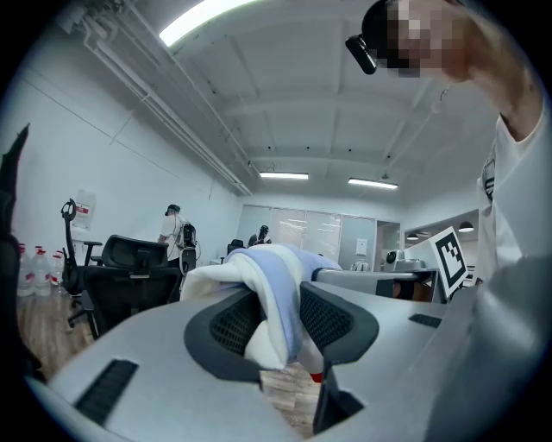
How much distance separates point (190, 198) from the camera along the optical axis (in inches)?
99.44

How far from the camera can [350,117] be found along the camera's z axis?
193.8cm

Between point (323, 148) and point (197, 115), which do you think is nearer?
point (197, 115)

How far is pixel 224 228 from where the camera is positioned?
3766mm

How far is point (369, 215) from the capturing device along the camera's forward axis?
3.38 meters

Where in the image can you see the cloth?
[274,298]

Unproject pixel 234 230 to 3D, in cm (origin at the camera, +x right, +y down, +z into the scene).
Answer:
(-141.1, 38.9, 412.3)

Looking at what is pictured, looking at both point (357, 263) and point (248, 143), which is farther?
point (248, 143)

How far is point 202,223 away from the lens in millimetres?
2927

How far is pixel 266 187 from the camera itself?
13.981 ft

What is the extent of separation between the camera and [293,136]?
2.76 metres

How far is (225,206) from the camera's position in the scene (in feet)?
12.32

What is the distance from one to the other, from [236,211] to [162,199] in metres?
2.48

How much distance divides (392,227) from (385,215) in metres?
0.44

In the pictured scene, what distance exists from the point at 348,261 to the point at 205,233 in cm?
386.3

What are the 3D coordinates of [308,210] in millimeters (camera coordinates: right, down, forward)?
(921, -264, 3806)

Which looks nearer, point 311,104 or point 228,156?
point 311,104

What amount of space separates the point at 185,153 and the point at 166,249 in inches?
102.29
